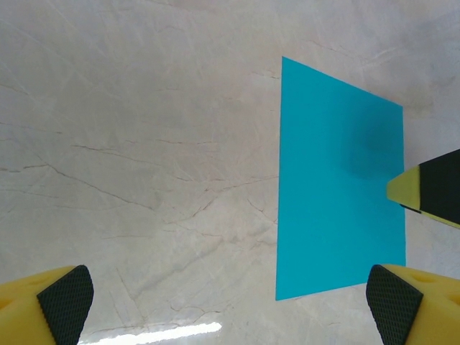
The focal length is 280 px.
Question: Lateral offset direction of the teal paper at (341,228) relative to the TCP: left or right?
Answer: right

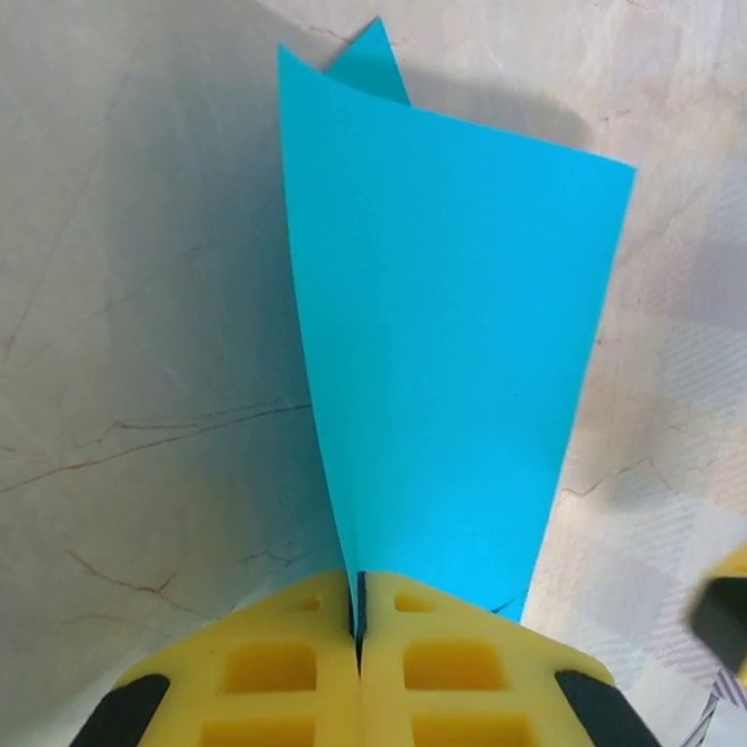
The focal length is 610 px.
Question: Lateral offset direction of the teal-blue creased paper sheet at (453,241) relative to the TCP: left or right?
Answer: right

